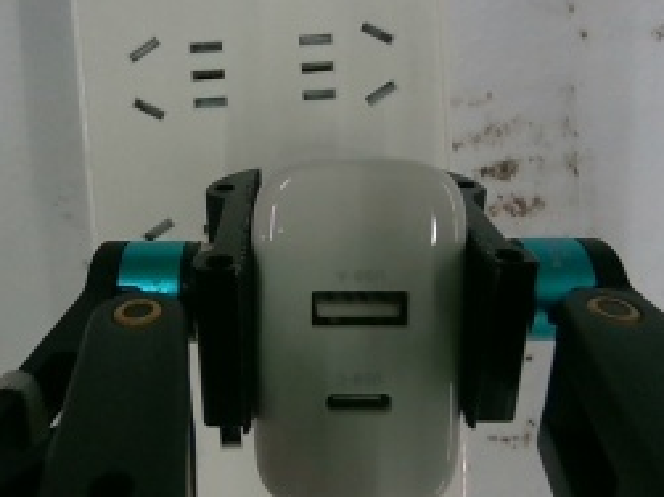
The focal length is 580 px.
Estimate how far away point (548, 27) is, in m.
0.160
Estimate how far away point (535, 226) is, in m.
0.163
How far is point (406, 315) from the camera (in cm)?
8.1
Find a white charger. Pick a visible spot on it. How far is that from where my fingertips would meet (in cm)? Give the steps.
Where the fingertips would meet: pixel (325, 217), depth ≈ 11.2 cm
White charger: pixel (361, 220), depth ≈ 8.0 cm
Ahead = object depth − fingertip depth = 8.0 − 11.2 = -3.2 cm
Right of the fingertips ≈ 0.2 cm
Down from the fingertips ≈ -0.1 cm
Straight-line distance = √(ahead² + right² + down²) = √((-3.2)² + 0.2² + (-0.1)²) = 3.2 cm
